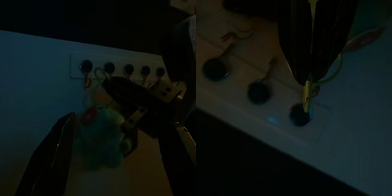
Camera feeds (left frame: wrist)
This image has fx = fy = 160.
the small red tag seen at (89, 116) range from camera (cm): 22.3
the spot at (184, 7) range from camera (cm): 38.3
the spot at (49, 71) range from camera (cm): 23.1
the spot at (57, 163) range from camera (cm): 7.2
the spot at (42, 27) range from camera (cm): 22.4
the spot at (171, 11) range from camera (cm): 36.2
